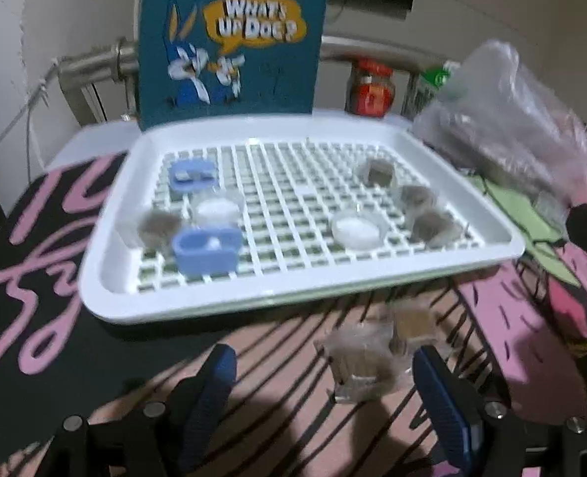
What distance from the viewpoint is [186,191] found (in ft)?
0.774

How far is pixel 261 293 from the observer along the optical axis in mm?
141

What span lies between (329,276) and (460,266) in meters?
0.088

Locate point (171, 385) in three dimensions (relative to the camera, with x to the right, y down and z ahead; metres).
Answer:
(-0.065, 0.073, 0.135)

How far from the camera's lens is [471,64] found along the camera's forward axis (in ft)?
1.096

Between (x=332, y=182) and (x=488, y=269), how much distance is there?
16.1 cm

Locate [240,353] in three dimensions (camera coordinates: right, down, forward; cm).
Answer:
(-2.9, 6.1, 15.4)

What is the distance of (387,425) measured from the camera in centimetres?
12.6

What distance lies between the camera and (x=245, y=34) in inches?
14.09

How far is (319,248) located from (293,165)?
123mm

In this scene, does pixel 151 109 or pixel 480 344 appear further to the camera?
pixel 151 109

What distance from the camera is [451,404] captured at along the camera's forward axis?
7.0cm

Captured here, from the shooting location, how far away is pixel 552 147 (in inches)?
12.01

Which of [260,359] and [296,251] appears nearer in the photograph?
[260,359]

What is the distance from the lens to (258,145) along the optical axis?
1.082ft

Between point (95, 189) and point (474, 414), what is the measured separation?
345 millimetres

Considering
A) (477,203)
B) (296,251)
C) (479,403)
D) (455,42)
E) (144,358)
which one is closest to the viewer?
(479,403)

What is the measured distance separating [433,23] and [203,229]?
191.6cm

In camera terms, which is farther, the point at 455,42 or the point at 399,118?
the point at 455,42

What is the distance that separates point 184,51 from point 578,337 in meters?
0.555

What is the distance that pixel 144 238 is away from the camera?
186 mm

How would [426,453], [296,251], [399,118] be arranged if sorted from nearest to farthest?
[426,453], [296,251], [399,118]

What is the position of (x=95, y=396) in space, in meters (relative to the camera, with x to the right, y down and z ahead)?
(-0.109, 0.080, 0.122)
